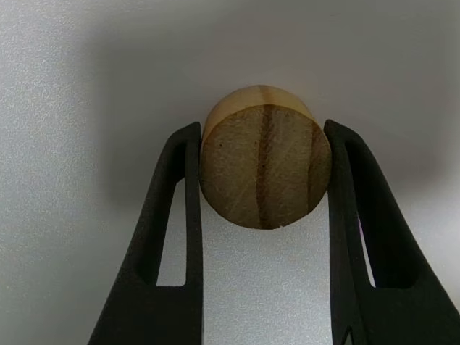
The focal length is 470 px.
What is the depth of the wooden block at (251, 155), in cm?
10.4
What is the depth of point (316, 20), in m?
0.121
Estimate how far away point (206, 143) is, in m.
0.107
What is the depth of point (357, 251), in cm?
8.2
